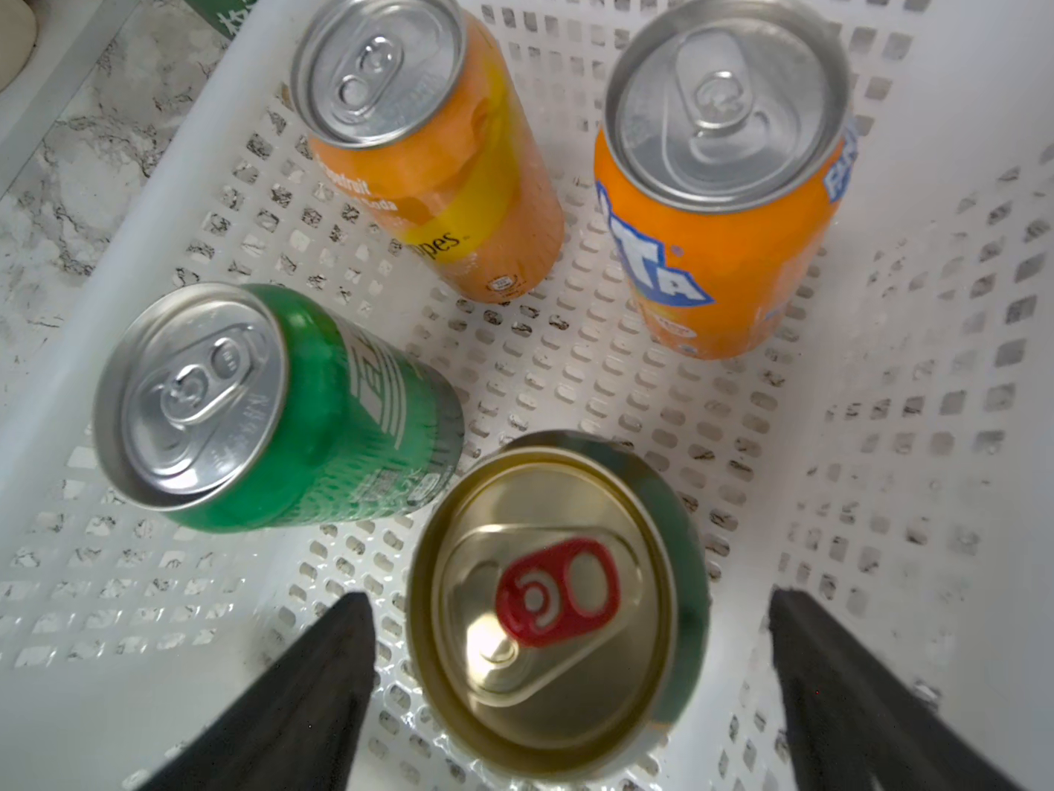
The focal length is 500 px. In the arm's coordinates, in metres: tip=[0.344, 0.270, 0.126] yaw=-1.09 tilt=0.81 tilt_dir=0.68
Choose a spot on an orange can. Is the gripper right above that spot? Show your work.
Orange can: at (405, 97)
Going straight down, the gripper lands at: (563, 627)
Gap right in the image ~ -0.042 m
Gap up in the image ~ 0.117 m
Image right, in the arm's axes = (cos(yaw), sin(yaw)) = (cos(-1.09), sin(-1.09)) = (0.462, -0.887)
Image up, in the arm's axes = (-sin(yaw), cos(yaw)) = (0.887, 0.462)
Move = gap right * image right + gap up * image up = -0.042 * (0.462, -0.887) + 0.117 * (0.887, 0.462) = (0.084, 0.091) m
Goal = tip + move = (0.344, 0.270) + (0.084, 0.091) = (0.428, 0.361) m
Distance to move = sqrt(0.084**2 + 0.091**2) = 0.124 m
Lined up (within 0.02 m)? 0.124 >= 0.02, so no
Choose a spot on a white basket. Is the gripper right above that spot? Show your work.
White basket: at (895, 463)
Going straight down, the gripper lands at: (563, 627)
Gap right in the image ~ 0.086 m
Gap up in the image ~ 0.034 m
Image right, in the arm's axes = (cos(yaw), sin(yaw)) = (cos(-1.09), sin(-1.09)) = (0.462, -0.887)
Image up, in the arm's axes = (-sin(yaw), cos(yaw)) = (0.887, 0.462)
Move = gap right * image right + gap up * image up = 0.086 * (0.462, -0.887) + 0.034 * (0.887, 0.462) = (0.070, -0.061) m
Goal = tip + move = (0.344, 0.270) + (0.070, -0.061) = (0.414, 0.209) m
Distance to move = sqrt(0.070**2 + (-0.061)**2) = 0.093 m
Lined up (within 0.02 m)? 0.093 >= 0.02, so no
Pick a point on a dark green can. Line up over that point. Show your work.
Dark green can: at (266, 420)
Going straight down, the gripper lands at: (563, 627)
Gap right in the image ~ -0.074 m
Gap up in the image ~ 0.038 m
Image right, in the arm's axes = (cos(yaw), sin(yaw)) = (cos(-1.09), sin(-1.09)) = (0.462, -0.887)
Image up, in the arm's axes = (-sin(yaw), cos(yaw)) = (0.887, 0.462)
Move = gap right * image right + gap up * image up = -0.074 * (0.462, -0.887) + 0.038 * (0.887, 0.462) = (0.000, 0.083) m
Goal = tip + move = (0.344, 0.270) + (0.000, 0.083) = (0.344, 0.353) m
Distance to move = sqrt(0.000**2 + 0.083**2) = 0.083 m
Already lined up (within 0.02 m)? 0.083 >= 0.02, so no
